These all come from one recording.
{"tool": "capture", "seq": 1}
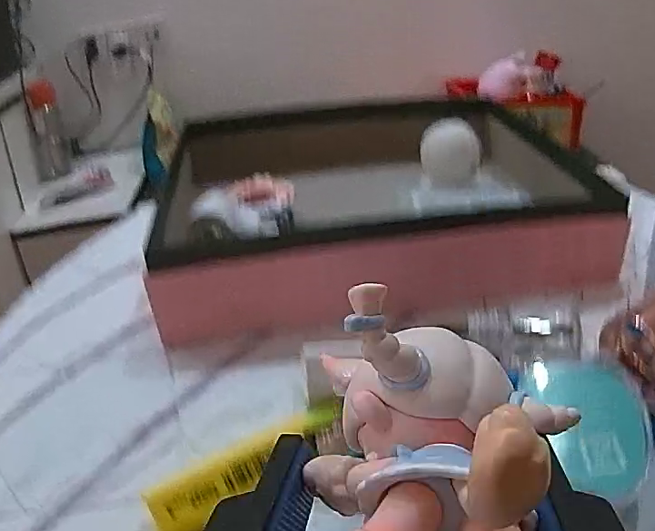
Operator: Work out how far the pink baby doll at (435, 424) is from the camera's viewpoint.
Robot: Its depth is about 100 mm.
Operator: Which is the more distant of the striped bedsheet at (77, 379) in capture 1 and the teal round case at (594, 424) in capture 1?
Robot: That would be the striped bedsheet.
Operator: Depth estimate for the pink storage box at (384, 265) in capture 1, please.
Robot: 292 mm.
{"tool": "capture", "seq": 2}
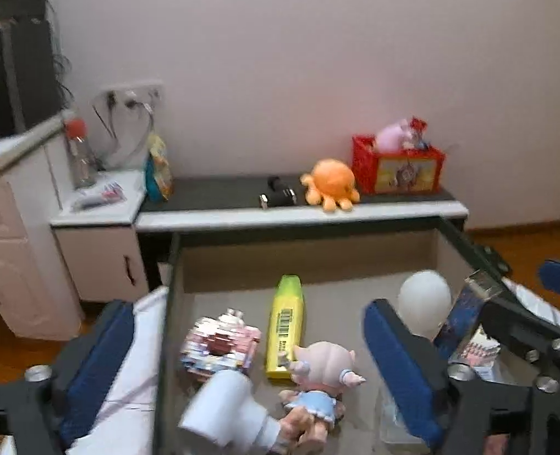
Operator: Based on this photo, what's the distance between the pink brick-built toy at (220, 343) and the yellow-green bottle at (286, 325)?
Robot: About 56 mm apart.
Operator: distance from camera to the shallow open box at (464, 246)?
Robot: Close to 299 mm.
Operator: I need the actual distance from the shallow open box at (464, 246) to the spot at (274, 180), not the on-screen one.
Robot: Looks like 981 mm.
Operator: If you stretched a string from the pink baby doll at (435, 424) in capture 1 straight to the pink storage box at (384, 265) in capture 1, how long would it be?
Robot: I get 195 mm.
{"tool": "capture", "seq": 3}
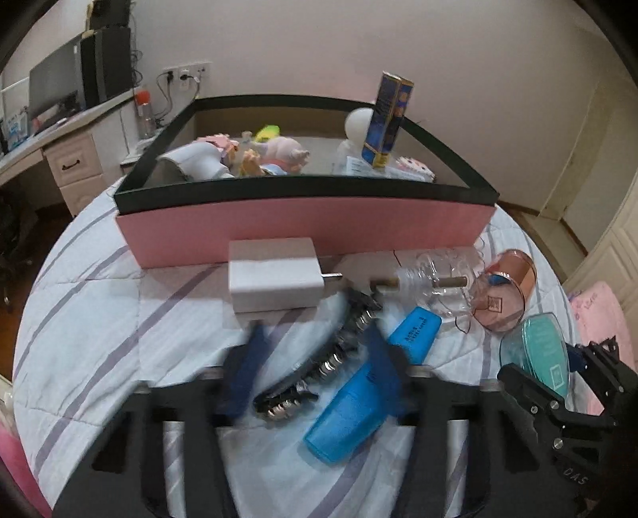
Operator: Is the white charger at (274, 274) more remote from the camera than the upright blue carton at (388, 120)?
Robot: no
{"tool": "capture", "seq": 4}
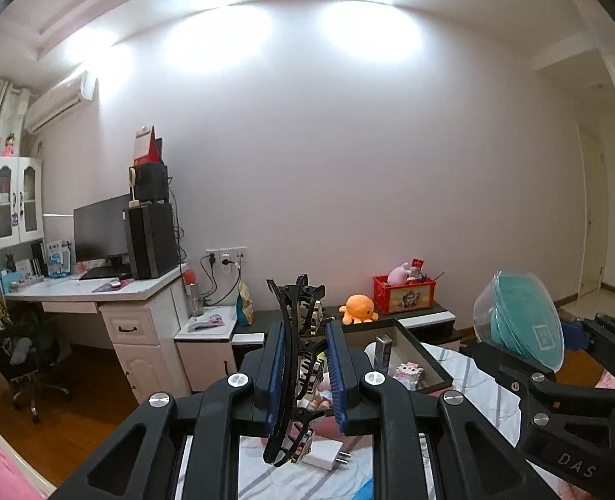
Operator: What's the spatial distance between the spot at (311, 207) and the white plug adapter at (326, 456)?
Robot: Close to 1302 mm.
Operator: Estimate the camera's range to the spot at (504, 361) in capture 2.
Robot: I'd say 226 mm.
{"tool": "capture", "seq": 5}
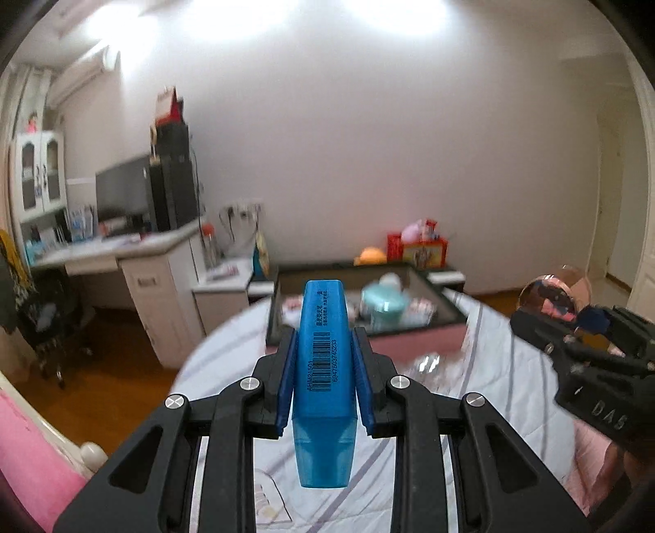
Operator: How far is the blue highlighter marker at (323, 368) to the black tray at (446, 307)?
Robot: About 333 mm, straight-line.
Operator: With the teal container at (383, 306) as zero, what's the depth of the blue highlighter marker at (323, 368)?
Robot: Approximately -242 mm.
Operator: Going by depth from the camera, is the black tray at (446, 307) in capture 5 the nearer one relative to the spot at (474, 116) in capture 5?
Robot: yes
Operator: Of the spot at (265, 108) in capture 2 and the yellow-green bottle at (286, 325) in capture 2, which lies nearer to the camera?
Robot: Pretty sure it's the yellow-green bottle at (286, 325) in capture 2.
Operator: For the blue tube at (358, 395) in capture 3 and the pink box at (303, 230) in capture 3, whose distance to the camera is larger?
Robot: Farther: the pink box
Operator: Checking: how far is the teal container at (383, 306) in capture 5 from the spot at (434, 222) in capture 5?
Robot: Best guess: 1346 mm.
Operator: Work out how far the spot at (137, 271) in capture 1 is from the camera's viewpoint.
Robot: Its depth is about 362 mm.
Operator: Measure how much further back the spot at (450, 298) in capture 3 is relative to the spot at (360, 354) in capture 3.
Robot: Just about 31 mm.
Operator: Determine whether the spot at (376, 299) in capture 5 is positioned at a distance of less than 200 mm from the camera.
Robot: no
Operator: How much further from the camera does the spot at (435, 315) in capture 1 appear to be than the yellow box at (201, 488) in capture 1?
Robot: About 113 mm further away.
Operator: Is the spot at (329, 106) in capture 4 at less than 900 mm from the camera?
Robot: no
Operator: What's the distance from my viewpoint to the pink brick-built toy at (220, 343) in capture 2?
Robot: Roughly 229 mm.
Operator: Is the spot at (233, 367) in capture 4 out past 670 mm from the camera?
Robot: yes
